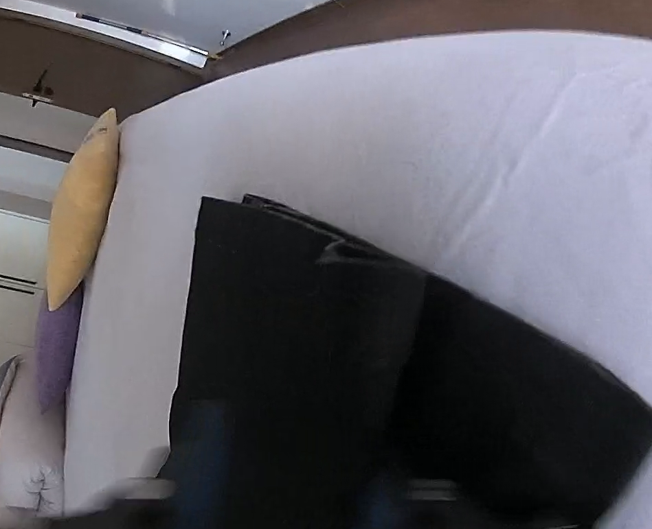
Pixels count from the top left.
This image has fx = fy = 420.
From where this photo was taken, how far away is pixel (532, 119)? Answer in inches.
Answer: 4.5 inches
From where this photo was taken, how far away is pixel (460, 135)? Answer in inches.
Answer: 5.4 inches
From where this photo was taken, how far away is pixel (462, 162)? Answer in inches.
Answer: 5.3 inches
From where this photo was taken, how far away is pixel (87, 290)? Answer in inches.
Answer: 36.7 inches
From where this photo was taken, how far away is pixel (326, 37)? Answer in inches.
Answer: 59.2 inches
